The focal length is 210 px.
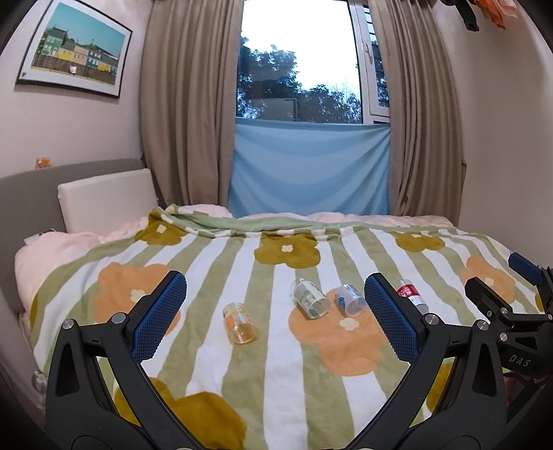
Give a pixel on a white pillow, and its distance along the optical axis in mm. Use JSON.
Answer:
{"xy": [104, 199], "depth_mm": 654}

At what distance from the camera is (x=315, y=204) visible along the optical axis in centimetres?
118.3

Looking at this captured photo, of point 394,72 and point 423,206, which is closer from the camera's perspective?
point 394,72

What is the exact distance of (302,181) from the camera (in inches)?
45.45

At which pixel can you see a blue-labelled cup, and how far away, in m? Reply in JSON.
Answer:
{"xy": [350, 299], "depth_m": 0.440}

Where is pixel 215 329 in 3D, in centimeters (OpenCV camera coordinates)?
(-12.4, 23.3, 39.2)

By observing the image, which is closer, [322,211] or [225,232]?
[225,232]

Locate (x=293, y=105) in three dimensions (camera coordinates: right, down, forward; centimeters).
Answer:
(10.8, -63.6, 108.9)

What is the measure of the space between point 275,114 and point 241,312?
103.5 centimetres

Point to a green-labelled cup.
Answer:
(310, 301)

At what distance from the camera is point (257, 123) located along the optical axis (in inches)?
42.43

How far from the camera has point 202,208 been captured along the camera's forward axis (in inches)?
39.44

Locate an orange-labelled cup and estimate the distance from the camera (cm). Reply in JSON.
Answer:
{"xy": [239, 322], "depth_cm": 37.6}

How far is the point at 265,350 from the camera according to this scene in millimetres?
349

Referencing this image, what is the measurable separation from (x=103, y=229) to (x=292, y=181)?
0.956 m

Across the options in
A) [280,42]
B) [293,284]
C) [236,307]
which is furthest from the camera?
[280,42]

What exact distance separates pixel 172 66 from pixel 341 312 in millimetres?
1365

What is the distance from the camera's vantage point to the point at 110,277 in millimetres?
411

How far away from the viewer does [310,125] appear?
110.4 centimetres

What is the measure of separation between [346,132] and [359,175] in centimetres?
26.1

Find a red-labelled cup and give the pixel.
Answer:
(410, 294)

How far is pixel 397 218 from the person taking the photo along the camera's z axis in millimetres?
1069

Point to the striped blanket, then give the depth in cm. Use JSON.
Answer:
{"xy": [277, 363], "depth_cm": 31.4}
